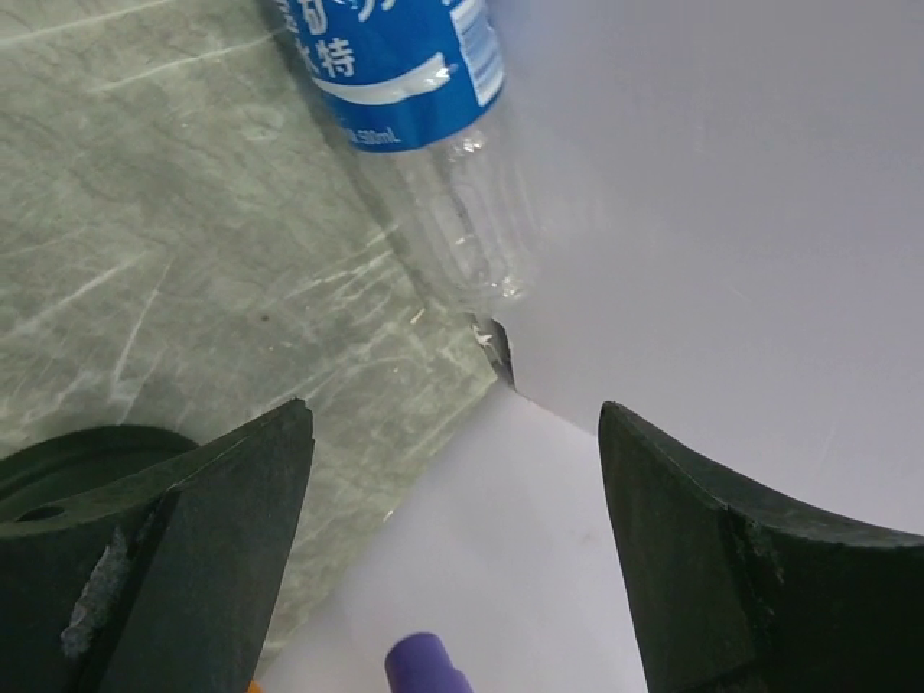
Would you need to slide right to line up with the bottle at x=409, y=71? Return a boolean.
false
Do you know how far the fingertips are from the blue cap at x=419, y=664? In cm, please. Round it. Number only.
12
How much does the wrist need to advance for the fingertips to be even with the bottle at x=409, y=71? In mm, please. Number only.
100
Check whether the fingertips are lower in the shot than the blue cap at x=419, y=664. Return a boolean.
false
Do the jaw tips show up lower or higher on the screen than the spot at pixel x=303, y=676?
higher
